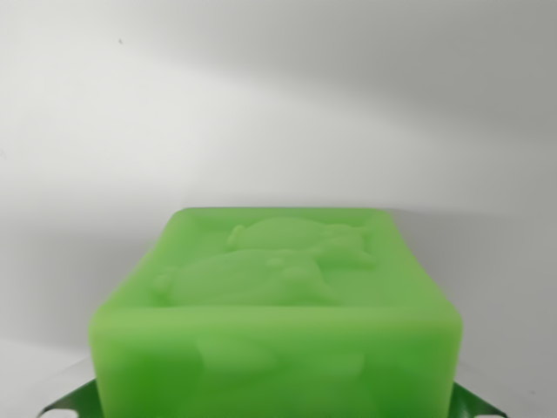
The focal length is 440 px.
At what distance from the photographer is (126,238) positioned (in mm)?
112

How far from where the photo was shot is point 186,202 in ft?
0.359

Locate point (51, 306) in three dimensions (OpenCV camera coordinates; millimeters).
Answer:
(-62, 26, 117)

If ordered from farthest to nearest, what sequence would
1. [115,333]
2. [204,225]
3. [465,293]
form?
[465,293] > [204,225] > [115,333]

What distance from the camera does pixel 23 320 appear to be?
0.119 metres

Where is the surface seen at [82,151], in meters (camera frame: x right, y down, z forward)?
(-0.048, -0.014, 0.106)

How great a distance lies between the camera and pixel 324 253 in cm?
8.3

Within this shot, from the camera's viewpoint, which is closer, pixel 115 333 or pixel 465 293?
pixel 115 333

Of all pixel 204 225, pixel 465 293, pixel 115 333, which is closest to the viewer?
pixel 115 333

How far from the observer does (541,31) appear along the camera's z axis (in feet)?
0.321

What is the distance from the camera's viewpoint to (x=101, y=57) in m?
0.100

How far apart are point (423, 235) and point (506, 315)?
0.032 metres

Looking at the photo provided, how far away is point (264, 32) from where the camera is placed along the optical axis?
9.8 centimetres

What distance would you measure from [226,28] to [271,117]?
22 millimetres

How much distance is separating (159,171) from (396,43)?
62mm

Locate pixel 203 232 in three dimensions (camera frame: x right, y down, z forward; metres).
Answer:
(-0.017, 0.005, 0.093)

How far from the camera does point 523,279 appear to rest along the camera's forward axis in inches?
4.50

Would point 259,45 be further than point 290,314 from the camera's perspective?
Yes

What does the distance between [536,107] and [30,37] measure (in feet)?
0.379

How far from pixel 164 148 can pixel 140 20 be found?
2.8 cm

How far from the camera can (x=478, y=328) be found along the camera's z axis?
11.8cm

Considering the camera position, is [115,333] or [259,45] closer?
[115,333]

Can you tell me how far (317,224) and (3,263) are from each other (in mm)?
82
